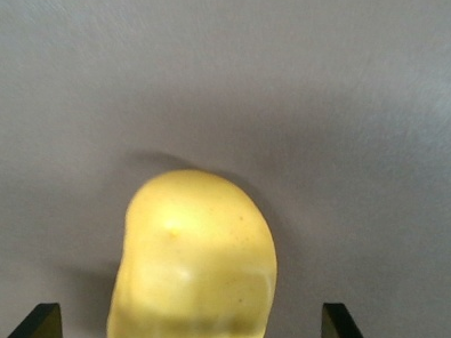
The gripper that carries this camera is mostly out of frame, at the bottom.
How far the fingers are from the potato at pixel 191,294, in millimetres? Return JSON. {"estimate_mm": 35}
